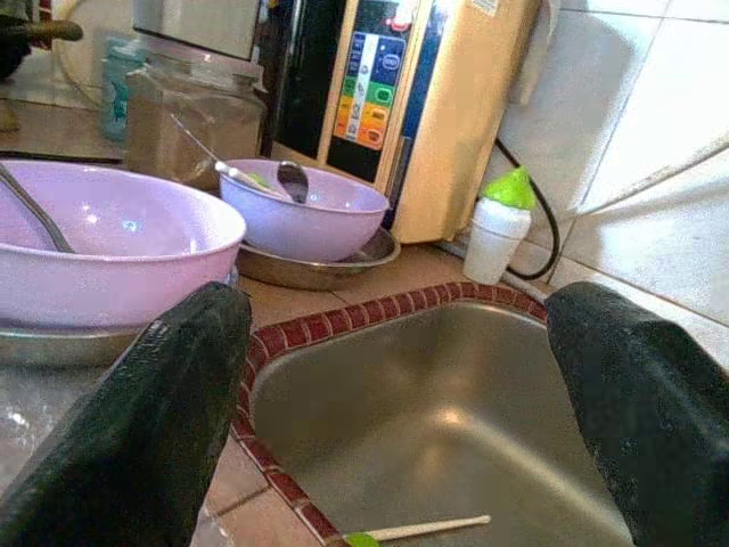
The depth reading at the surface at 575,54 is 18.1 inches.
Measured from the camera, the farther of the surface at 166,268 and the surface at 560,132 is the surface at 560,132.
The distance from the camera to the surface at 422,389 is 16.9 inches.
